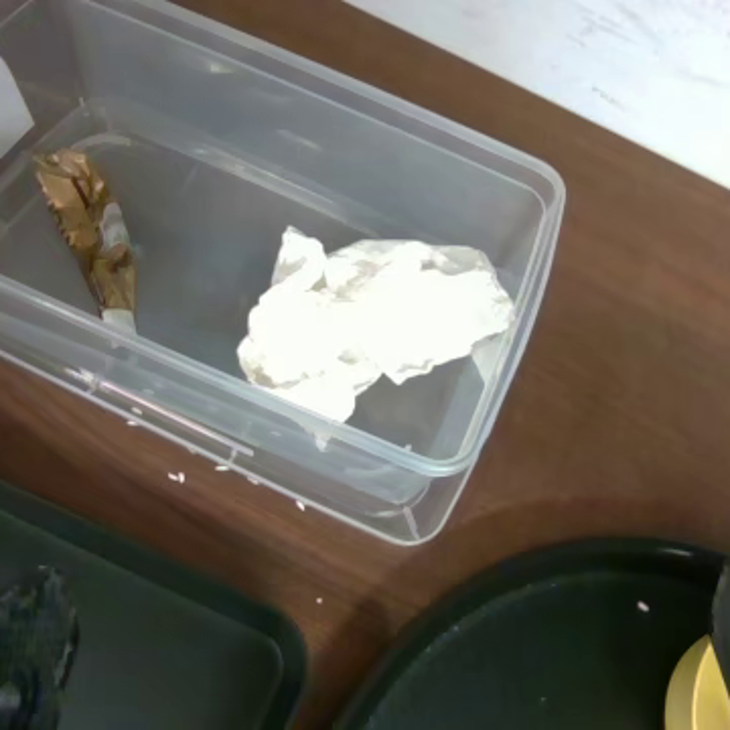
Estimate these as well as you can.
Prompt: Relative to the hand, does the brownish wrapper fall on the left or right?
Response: left

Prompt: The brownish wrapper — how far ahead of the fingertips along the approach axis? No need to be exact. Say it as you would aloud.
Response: thirty-two centimetres

